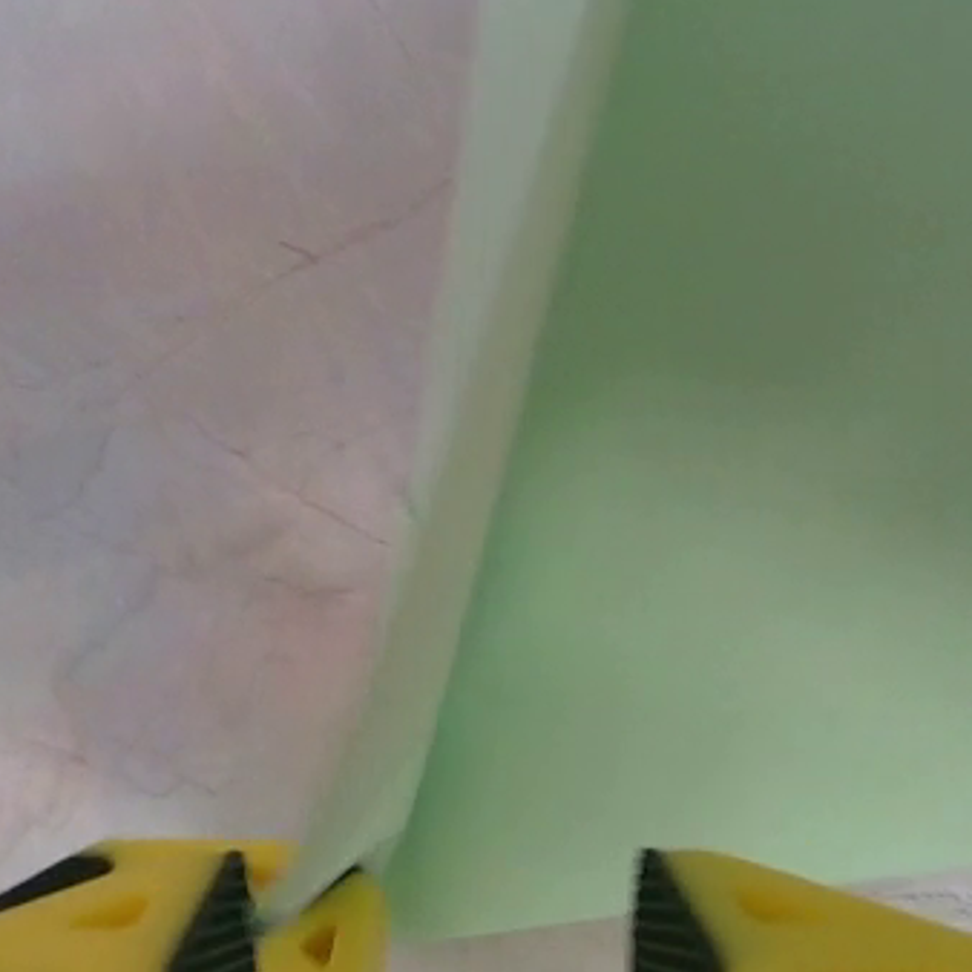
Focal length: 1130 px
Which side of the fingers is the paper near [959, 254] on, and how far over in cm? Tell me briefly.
5.1 centimeters to the right to line up with the paper near [959, 254].
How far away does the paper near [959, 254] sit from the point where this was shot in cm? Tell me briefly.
The paper near [959, 254] sits about 11.2 centimeters away.
